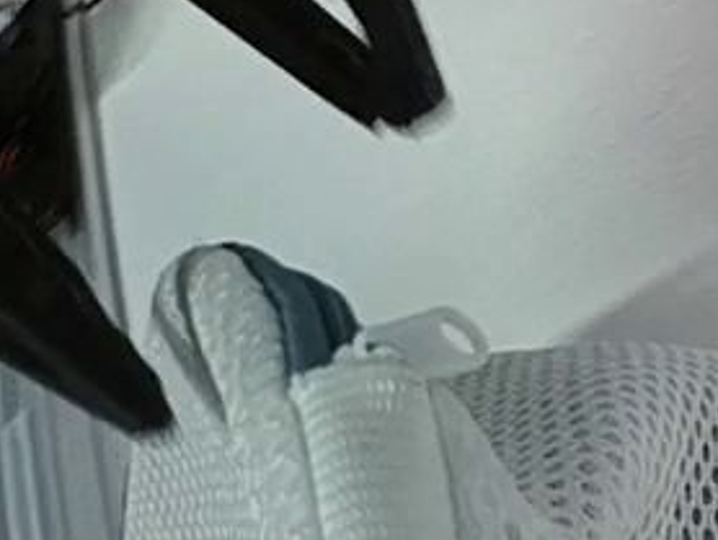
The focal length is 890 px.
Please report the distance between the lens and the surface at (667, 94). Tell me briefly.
The depth is 0.281 metres.
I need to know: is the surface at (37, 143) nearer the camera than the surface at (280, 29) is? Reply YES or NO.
NO
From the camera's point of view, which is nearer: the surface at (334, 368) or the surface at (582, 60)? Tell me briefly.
The surface at (334, 368) is nearer.
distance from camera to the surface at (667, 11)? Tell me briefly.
0.291 metres from the camera.
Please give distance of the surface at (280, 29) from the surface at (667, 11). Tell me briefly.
They're about 0.181 metres apart.
